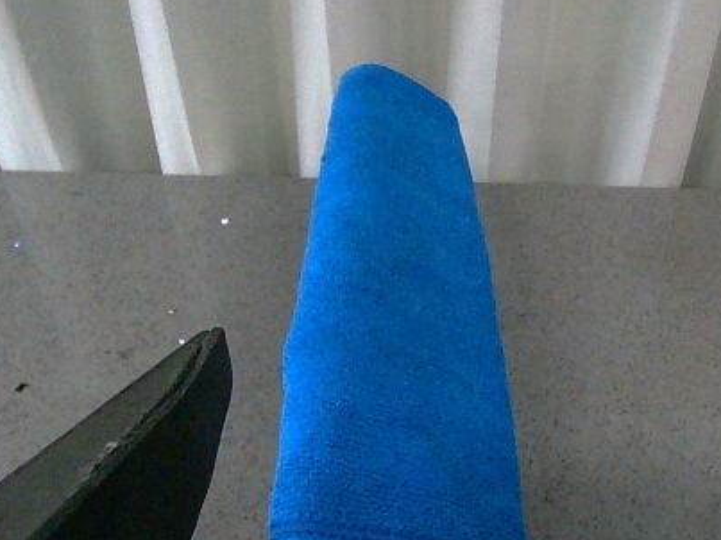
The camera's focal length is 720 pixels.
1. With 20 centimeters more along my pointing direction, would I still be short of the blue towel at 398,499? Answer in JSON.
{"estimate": false}
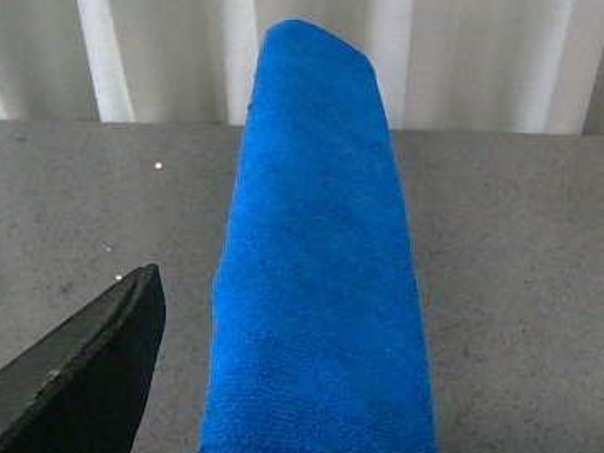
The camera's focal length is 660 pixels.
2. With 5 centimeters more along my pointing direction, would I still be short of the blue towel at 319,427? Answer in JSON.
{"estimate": true}
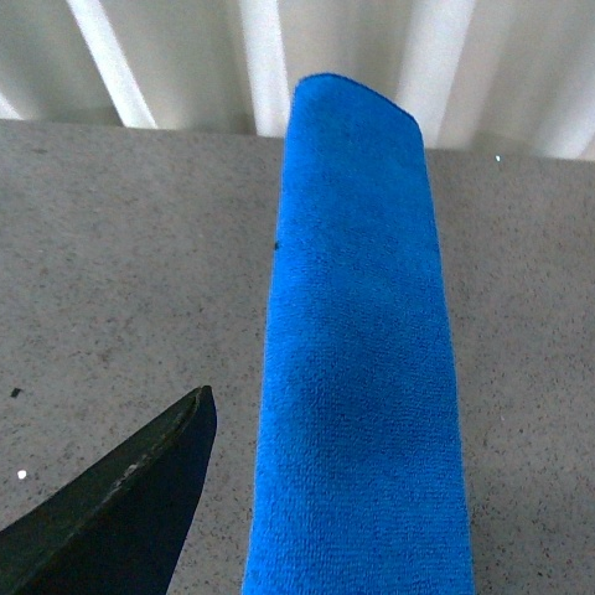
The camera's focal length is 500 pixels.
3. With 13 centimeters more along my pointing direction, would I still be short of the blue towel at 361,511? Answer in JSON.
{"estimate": false}
